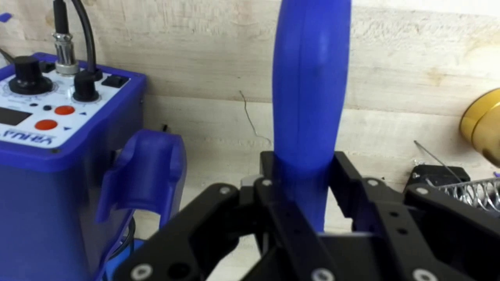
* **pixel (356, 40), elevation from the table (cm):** 0.0
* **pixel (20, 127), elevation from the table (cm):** 11.2
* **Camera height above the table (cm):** 26.1
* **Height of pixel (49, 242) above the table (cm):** 14.0
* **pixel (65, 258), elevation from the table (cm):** 14.0
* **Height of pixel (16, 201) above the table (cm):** 13.9
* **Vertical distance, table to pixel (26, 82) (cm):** 7.2
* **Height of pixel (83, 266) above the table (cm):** 13.7
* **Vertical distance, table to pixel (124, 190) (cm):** 11.2
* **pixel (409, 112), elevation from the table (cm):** 0.0
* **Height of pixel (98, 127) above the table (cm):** 9.6
